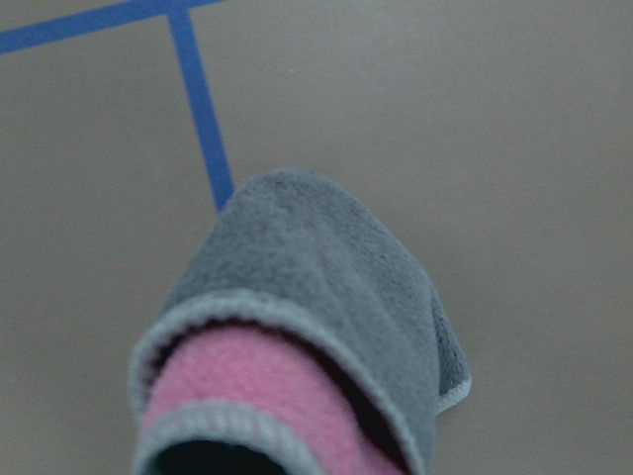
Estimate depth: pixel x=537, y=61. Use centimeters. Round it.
21
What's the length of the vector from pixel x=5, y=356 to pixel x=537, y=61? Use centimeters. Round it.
27
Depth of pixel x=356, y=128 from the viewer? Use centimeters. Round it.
21
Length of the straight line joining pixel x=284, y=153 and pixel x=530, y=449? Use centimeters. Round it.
17
